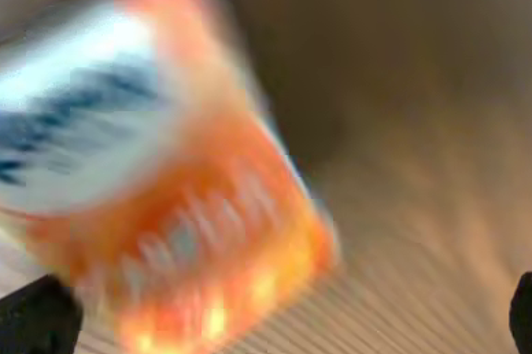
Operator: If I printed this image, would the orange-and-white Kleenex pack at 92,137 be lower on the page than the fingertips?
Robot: no
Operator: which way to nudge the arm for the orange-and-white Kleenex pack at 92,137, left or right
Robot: left
